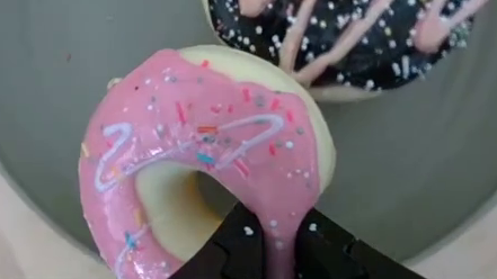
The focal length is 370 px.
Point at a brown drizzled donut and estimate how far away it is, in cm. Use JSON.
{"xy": [346, 9], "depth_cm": 10.1}
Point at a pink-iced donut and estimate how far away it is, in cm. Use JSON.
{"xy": [200, 155], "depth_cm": 9.4}
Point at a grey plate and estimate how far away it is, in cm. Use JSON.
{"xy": [19, 65], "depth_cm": 14.0}
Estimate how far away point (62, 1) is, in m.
0.14
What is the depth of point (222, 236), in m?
0.08
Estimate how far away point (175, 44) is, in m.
0.14
